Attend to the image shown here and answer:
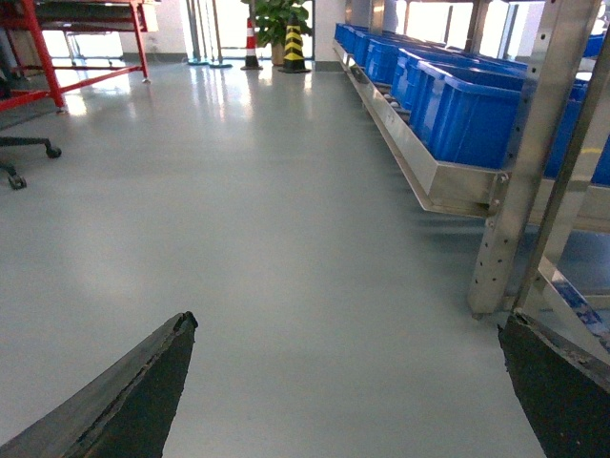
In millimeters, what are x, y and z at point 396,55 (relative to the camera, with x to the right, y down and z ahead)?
(338, -725, 1513)

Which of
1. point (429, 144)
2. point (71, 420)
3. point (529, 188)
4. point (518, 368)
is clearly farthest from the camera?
point (429, 144)

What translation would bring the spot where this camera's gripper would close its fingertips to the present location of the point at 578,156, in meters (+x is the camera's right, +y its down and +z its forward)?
(0.437, -0.159, 0.532)

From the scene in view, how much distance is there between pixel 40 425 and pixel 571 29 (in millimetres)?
759

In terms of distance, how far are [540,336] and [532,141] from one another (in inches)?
27.78

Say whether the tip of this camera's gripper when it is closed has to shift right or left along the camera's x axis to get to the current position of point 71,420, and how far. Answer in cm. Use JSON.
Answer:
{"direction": "left", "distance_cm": 5.1}

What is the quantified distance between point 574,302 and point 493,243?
0.179m

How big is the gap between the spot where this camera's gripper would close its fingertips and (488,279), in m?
0.830

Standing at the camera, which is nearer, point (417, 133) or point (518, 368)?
point (518, 368)

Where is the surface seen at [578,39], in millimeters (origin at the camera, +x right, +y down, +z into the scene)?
(409, -304, 582)

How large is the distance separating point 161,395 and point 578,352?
0.298ft

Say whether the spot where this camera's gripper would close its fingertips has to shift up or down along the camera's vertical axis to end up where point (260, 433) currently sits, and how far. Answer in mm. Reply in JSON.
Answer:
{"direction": "down", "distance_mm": 315}

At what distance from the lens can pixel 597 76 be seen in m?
0.583

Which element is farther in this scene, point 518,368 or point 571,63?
point 571,63

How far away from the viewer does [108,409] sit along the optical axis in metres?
0.069

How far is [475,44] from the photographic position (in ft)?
7.554

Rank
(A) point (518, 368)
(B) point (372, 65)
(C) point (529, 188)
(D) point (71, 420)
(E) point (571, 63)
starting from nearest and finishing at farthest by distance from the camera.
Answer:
(D) point (71, 420) < (A) point (518, 368) < (E) point (571, 63) < (C) point (529, 188) < (B) point (372, 65)

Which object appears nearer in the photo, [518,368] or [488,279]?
[518,368]

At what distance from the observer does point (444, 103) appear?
82.1 cm

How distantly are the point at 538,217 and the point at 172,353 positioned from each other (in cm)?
87.8

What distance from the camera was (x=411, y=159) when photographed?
0.921 metres

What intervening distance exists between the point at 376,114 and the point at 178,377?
1.416 m

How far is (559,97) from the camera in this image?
631mm

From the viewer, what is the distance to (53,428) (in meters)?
0.065

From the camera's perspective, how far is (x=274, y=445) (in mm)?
637

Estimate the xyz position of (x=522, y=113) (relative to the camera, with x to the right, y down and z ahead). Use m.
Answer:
(0.371, -0.218, 0.665)

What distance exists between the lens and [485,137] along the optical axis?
772 millimetres
